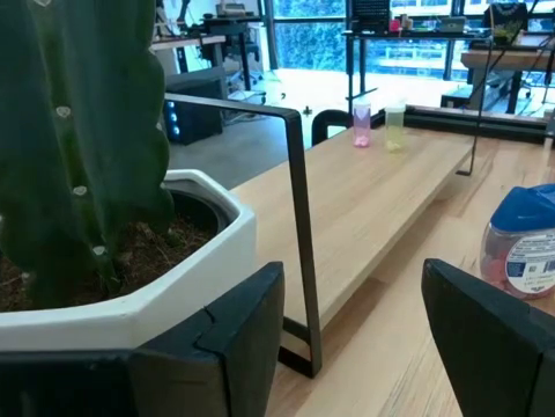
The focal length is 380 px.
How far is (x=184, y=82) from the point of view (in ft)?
11.388

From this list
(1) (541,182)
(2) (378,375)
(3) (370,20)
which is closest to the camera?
(2) (378,375)

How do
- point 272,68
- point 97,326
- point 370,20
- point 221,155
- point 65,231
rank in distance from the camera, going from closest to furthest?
point 97,326 → point 65,231 → point 221,155 → point 370,20 → point 272,68

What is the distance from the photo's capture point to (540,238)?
26.1cm

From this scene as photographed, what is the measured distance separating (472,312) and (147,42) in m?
0.140

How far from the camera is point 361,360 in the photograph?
262 millimetres

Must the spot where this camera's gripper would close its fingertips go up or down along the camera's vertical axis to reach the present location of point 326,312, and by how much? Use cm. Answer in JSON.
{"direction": "down", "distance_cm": 5.0}

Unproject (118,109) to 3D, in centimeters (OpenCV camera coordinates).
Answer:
(-6.0, -3.8, 15.0)

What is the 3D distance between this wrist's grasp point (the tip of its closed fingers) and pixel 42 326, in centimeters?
9.6

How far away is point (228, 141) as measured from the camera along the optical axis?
3432mm

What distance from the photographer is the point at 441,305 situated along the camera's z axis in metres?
0.087

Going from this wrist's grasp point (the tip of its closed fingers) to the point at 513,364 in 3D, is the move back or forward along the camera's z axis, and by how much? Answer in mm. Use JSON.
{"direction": "back", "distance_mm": 49}

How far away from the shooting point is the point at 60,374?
3.8 cm

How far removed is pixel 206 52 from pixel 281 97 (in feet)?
2.728

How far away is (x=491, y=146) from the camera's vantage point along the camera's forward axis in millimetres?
617

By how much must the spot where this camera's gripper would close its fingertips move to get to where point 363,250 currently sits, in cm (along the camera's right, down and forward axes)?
(4.9, 1.5, 19.5)

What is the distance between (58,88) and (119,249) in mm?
70

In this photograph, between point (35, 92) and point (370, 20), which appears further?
point (370, 20)

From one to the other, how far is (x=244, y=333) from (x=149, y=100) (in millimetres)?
115

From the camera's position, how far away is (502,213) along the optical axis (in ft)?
0.900

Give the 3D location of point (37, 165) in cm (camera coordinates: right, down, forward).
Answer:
(-8.5, -1.6, 14.4)

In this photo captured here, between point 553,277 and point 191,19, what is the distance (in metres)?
4.145

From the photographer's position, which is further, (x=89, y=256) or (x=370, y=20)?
(x=370, y=20)

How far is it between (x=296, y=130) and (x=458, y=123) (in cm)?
64.0

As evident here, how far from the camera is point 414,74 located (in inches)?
157.60

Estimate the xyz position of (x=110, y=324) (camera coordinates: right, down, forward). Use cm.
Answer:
(-5.2, 3.6, 12.3)

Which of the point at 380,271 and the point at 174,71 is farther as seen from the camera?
the point at 174,71
